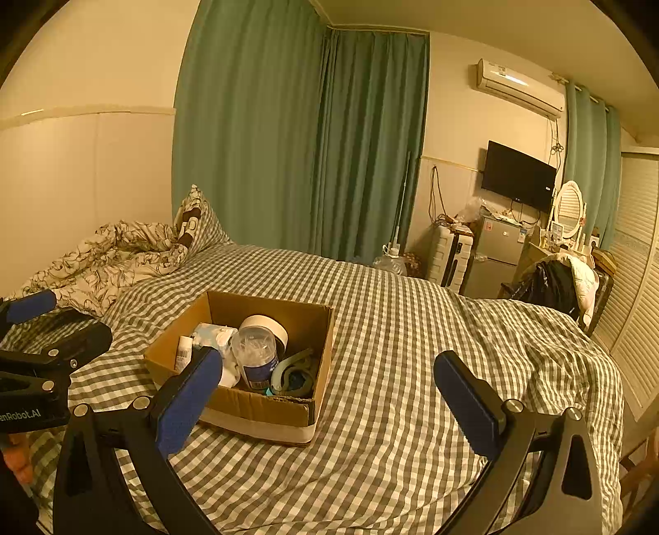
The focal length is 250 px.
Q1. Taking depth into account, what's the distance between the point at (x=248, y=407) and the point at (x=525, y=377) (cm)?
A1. The point at (x=248, y=407) and the point at (x=525, y=377) are 48.8 cm apart.

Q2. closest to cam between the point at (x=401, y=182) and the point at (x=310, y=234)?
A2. In this photo, of the point at (x=401, y=182) and the point at (x=310, y=234), the one closer to the camera is the point at (x=401, y=182).

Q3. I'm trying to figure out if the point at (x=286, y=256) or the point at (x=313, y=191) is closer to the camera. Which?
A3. Between the point at (x=286, y=256) and the point at (x=313, y=191), the one that comes first in depth is the point at (x=286, y=256).

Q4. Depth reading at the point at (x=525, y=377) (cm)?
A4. From the viewpoint of this photo, the point at (x=525, y=377) is 35.5 cm away.

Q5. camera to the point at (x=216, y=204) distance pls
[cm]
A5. Looking through the camera, the point at (x=216, y=204) is about 112.0 cm away.

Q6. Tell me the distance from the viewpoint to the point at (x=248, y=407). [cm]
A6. The estimated depth of the point at (x=248, y=407) from the camera is 23.0 cm.

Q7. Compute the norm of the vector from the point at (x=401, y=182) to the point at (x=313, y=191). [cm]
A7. The point at (x=313, y=191) lies at a distance from the point at (x=401, y=182) of about 81.1 cm.

